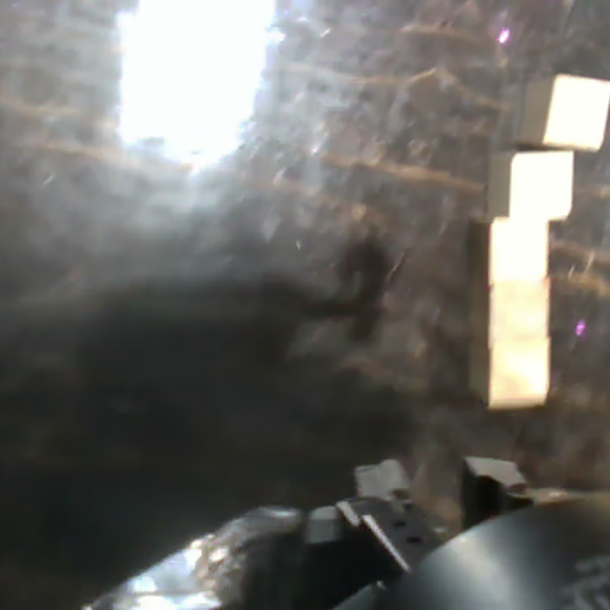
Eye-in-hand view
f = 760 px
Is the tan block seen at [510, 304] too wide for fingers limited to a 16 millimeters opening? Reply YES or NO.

YES.

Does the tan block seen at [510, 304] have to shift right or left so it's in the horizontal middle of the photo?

Left.

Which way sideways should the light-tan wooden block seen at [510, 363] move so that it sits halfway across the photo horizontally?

Left.

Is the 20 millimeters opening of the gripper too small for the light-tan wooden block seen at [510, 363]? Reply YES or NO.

YES.

